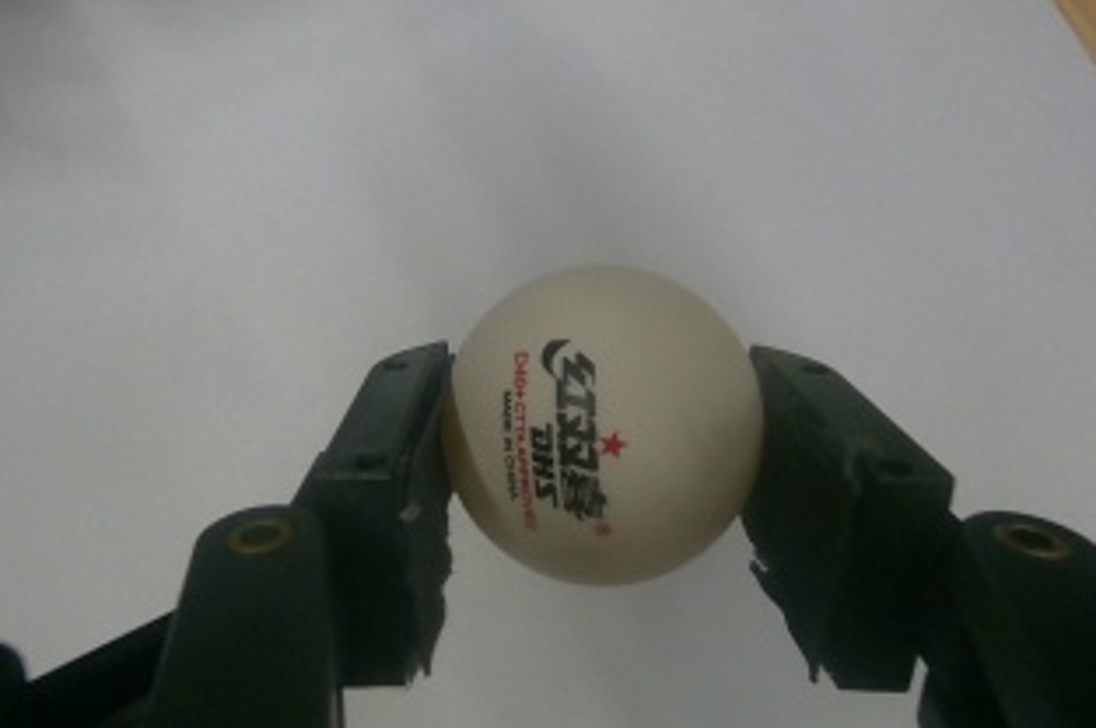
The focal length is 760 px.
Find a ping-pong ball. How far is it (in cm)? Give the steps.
Position in the image: (600, 404)
Endpoints: (446, 425), (761, 425)
Size in pixels = 761 - 446 = 315 px
True size ≈ 3.7 cm
Distance = focal length × true size / size in pixels = 760 × 3.7 / 315 = 8.9 cm
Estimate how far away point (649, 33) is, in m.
0.287
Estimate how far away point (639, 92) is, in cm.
28.1
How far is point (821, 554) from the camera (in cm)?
7.7
